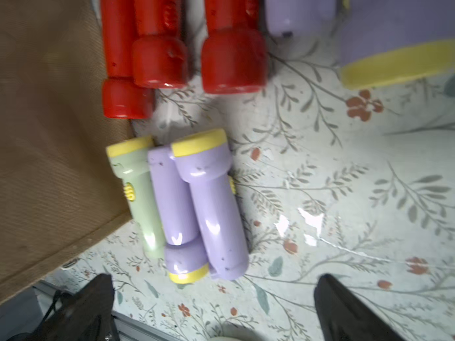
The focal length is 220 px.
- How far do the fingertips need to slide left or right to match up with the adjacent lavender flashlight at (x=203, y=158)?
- Left: 1.2 centimeters
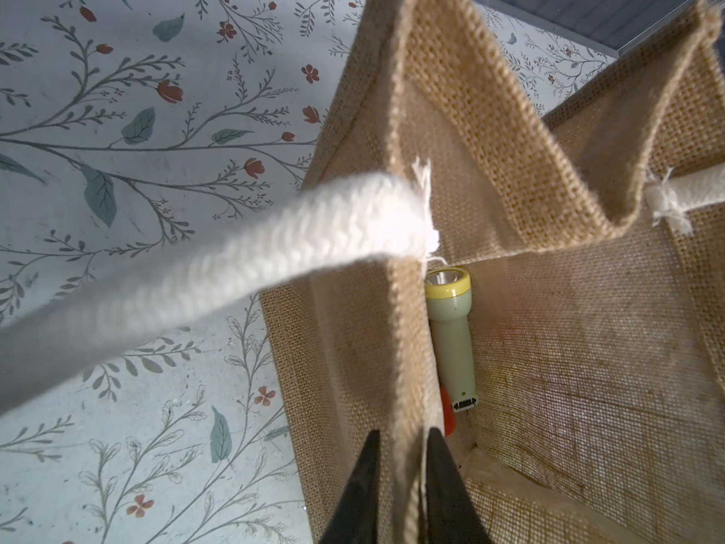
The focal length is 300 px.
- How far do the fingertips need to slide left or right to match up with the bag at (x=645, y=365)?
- Right: 13.2 centimeters
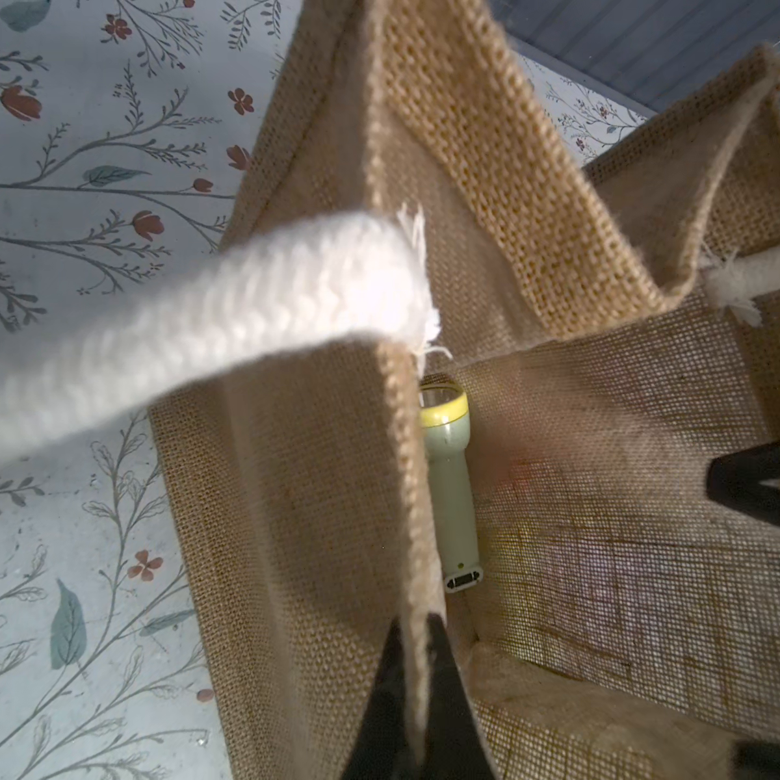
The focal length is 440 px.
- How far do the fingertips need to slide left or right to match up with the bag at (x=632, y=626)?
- Right: 10.5 centimeters
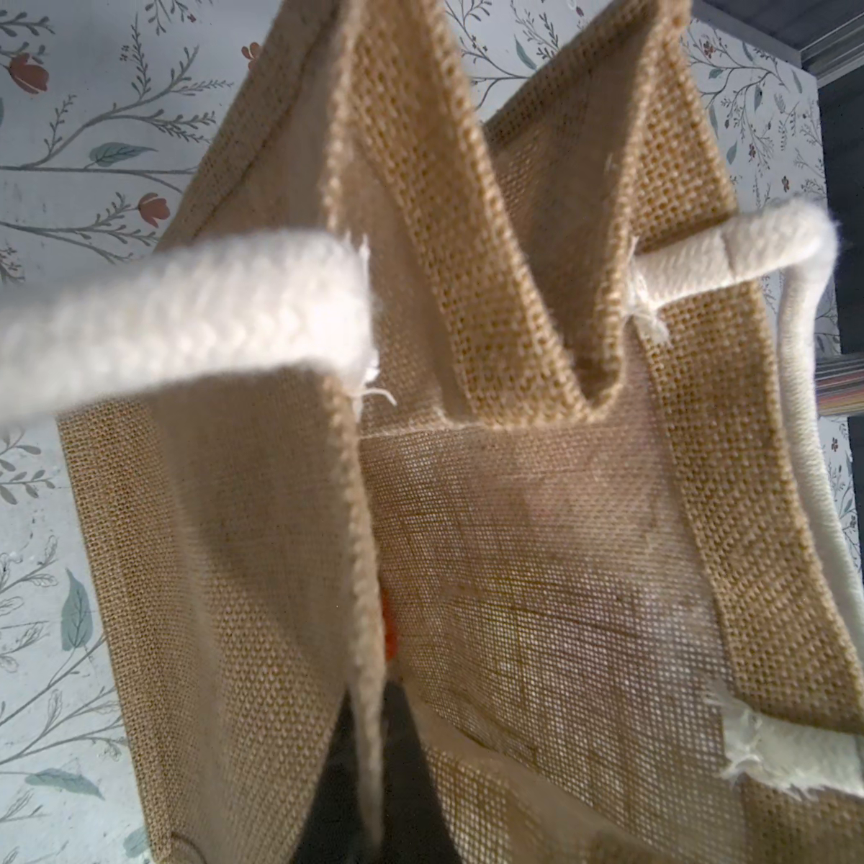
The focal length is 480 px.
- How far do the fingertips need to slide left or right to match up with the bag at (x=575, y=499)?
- Right: 7.0 centimeters
